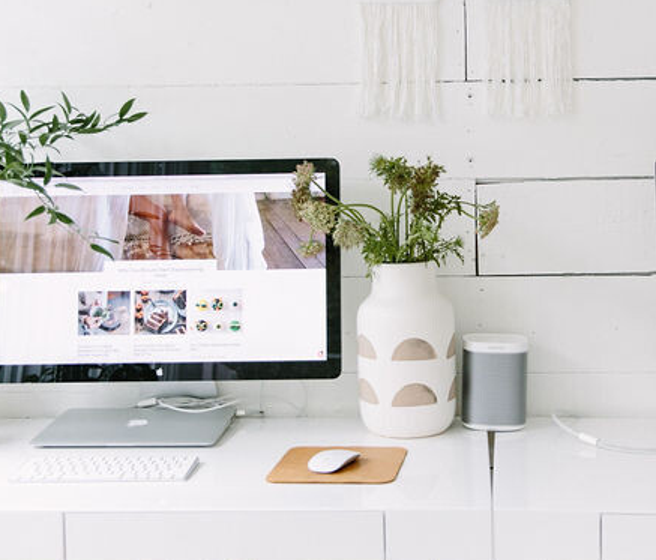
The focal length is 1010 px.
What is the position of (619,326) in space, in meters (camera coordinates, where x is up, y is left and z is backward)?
(-0.08, -0.52, -1.78)

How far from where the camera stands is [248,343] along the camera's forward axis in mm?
1710

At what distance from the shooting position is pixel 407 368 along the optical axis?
1.62 m

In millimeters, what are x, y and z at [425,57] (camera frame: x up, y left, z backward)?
(395, -173, -1764)

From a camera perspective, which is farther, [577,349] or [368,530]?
[577,349]

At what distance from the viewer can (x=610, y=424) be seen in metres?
1.74

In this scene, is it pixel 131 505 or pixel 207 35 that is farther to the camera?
pixel 207 35

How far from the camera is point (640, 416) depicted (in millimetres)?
1785

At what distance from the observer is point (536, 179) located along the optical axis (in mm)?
1773

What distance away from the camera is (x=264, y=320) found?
171 centimetres

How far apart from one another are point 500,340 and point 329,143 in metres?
0.47

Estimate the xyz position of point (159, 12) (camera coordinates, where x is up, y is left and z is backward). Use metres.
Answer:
(0.48, 0.30, -1.83)

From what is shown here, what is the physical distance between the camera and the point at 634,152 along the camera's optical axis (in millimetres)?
1745

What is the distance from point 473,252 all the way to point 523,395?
27cm

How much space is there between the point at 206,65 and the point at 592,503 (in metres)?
1.02

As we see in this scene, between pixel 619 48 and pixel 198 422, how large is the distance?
38.3 inches

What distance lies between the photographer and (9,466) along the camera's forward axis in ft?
5.26

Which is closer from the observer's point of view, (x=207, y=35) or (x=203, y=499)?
(x=203, y=499)

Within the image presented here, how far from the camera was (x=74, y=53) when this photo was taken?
1.86 metres

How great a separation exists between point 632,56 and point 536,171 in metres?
0.26

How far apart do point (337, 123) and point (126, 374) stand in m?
0.57
